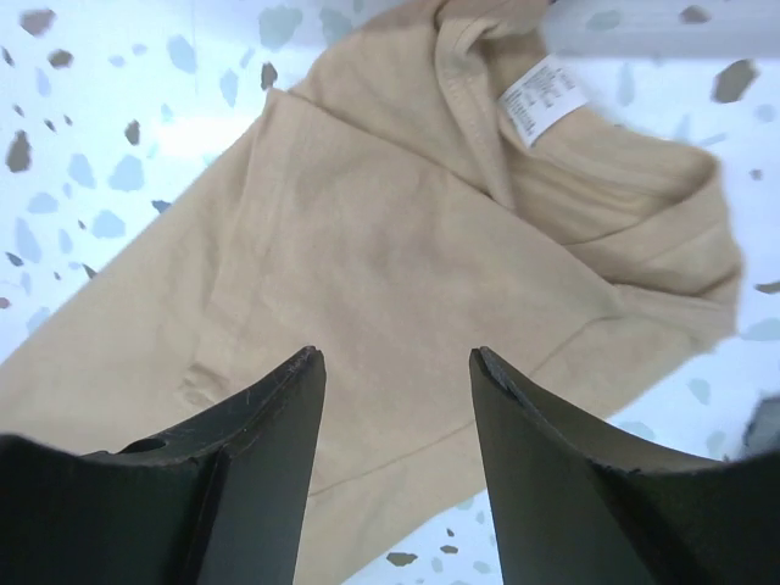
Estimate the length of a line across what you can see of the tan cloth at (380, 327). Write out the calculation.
Actual span ≈ 22.9 cm
Endpoints: (247, 130), (483, 479)
Apparent span = √((483 − 247)² + (479 − 130)²) = 421 px
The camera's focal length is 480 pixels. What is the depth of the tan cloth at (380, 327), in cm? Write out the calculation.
Distance = focal length × actual span / apparent span = 480 × 22.9 / 421 = 26.1 cm
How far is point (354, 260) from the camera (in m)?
0.252
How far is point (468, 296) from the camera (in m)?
0.248
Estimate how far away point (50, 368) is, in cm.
29.8
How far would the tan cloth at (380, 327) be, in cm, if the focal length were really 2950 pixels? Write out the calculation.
Distance = focal length × actual span / apparent span = 2950 × 22.9 / 421 = 160.5 cm
